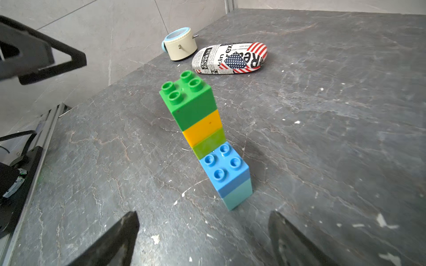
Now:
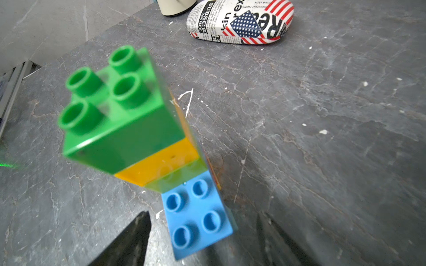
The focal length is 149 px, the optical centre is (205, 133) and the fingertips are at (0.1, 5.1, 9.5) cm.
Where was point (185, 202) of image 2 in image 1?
[216, 159]
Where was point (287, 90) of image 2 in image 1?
[269, 99]
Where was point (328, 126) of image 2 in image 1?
[300, 118]
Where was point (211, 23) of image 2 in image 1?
[210, 62]
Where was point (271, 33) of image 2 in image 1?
[253, 64]
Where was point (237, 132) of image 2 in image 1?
[237, 130]
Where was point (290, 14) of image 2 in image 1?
[264, 51]
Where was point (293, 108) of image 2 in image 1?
[275, 110]
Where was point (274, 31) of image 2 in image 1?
[255, 62]
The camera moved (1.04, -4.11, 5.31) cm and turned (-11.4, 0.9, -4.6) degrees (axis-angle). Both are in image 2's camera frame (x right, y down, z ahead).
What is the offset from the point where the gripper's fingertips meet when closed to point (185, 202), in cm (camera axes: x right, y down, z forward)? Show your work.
In image 1: (216, 159)
Lens distortion: small
With the camera's turn undone = (216, 159) rotated by (11.4, -0.9, 4.6) degrees = (213, 130)
Disparity in y = 130 - 202 = -72 px
Pixels from centre = 130 - 133 = -3 px
Depth = (focal length * move down - pixels from centre * move ahead) / disparity = (149 * (-4.11) - (-3) * 5.31) / (-72) = (-612.39 - (-15.93)) / (-72) = -596.46 / (-72) = 8.3 cm
Right of the camera ~ -1.1 cm
Down from the camera ~ 3.6 cm
Offset = (right, down, depth) - fingertips = (-1.1, 3.6, 8.3) - (0.1, 5.1, 9.5) = (-1.2, -1.5, -1.2) cm
If I closed now, would that point be between the fingertips? no
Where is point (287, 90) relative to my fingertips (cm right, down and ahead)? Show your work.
In image 1: (269, 99)
Lens distortion: small
With the camera's turn undone = (269, 99) rotated by (11.4, -0.9, 4.6) degrees = (274, 72)
Disparity in y = 72 - 90 = -18 px
Pixels from centre = 72 - 133 = -61 px
Depth = (focal length * move down - pixels from centre * move ahead) / disparity = (149 * (-4.11) - (-61) * 5.31) / (-18) = (-612.39 - (-323.91)) / (-18) = -288.48 / (-18) = 16.0 cm
Right of the camera ~ 8.9 cm
Down from the camera ~ -4.3 cm
Offset = (right, down, depth) - fingertips = (8.9, -4.3, 16.0) - (0.1, 5.1, 9.5) = (8.8, -9.4, 6.5) cm
If I closed now, would that point be between the fingertips? no
